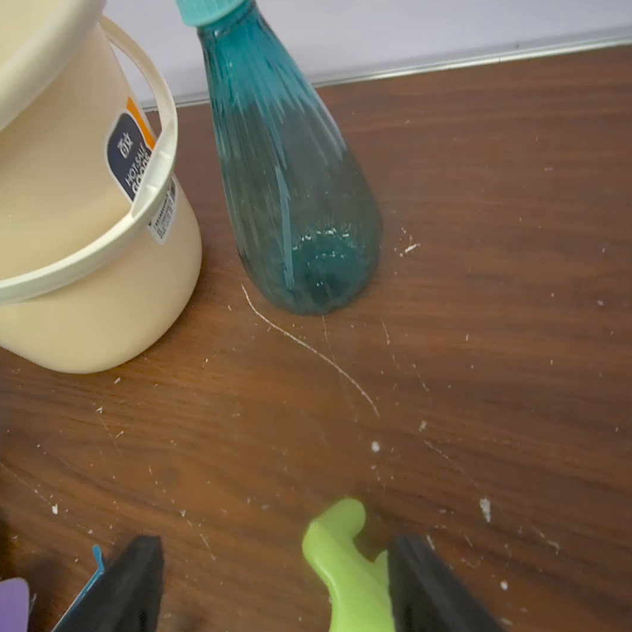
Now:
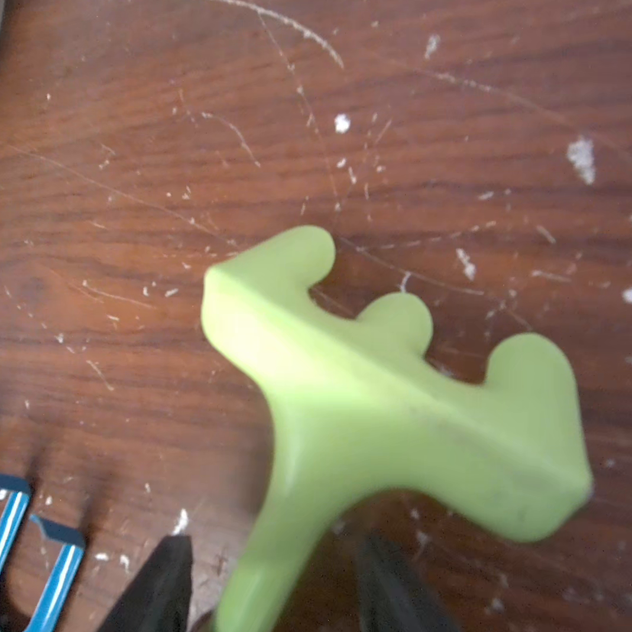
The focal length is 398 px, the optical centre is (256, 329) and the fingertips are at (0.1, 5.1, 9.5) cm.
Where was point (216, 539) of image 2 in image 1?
out of view
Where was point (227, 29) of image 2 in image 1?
[321, 371]
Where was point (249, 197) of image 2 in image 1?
[321, 467]
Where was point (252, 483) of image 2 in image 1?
out of view
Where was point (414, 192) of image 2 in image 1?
[408, 496]
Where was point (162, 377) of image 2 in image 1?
[250, 560]
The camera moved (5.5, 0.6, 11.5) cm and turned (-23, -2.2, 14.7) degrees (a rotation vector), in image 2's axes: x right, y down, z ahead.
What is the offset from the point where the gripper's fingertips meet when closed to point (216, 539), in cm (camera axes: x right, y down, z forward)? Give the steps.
Same point in image 1: out of view, so can't triangulate
Depth ≈ 11.6 cm
Right of the camera ≈ -1.2 cm
Down from the camera ≈ 5.7 cm
Offset = (right, down, depth) - fingertips = (-1.2, 5.7, 11.6) - (0.1, 5.1, 9.5) = (-1.3, 0.6, 2.1) cm
Between the fingers? no
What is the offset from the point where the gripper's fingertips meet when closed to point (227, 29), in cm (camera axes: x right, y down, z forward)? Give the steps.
Same point in image 1: (321, 371)
Lens distortion: small, but non-square pixels can throw off triangulation
Depth ≈ 13.9 cm
Right of the camera ≈ -1.1 cm
Down from the camera ≈ -9.8 cm
Offset = (right, down, depth) - fingertips = (-1.1, -9.8, 13.9) - (0.1, 5.1, 9.5) = (-1.2, -14.9, 4.4) cm
Between the fingers? no
